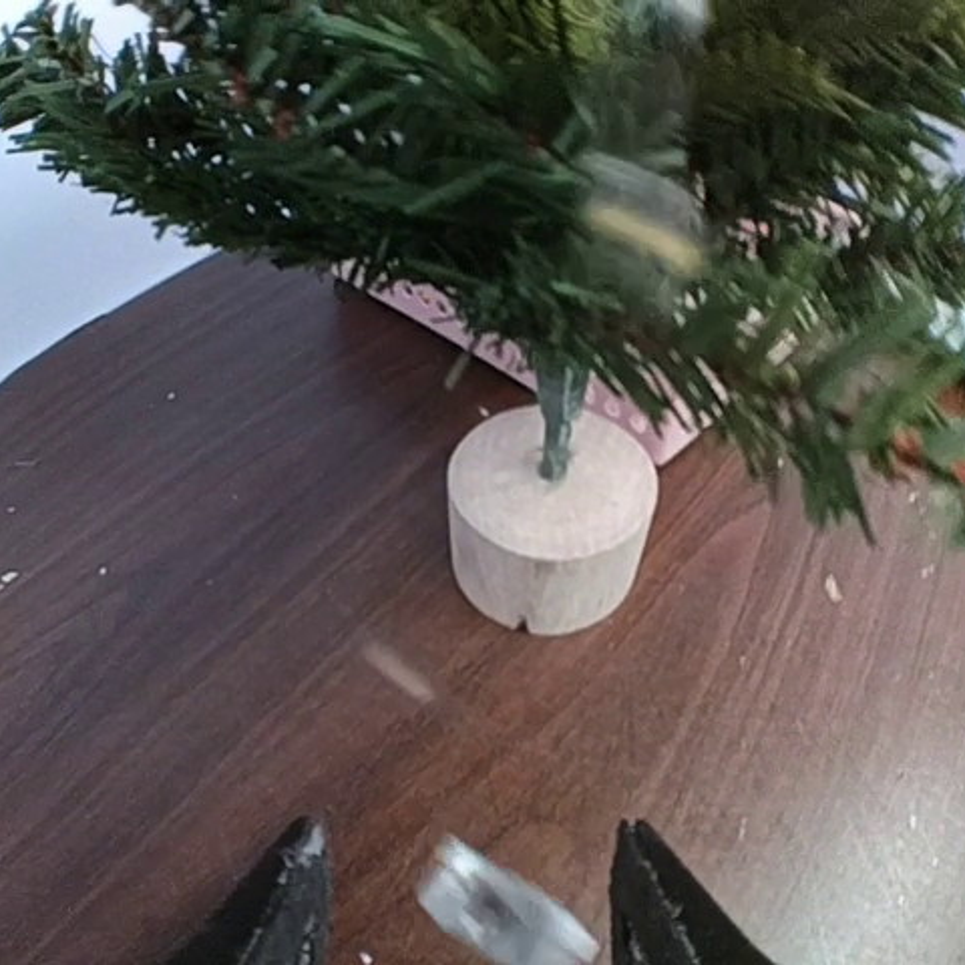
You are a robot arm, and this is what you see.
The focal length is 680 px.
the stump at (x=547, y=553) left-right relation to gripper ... Right
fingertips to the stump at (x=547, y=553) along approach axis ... 0.134 m
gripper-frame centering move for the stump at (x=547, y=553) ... Right by 0.026 m; down by 0.021 m
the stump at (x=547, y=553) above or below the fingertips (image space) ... Above
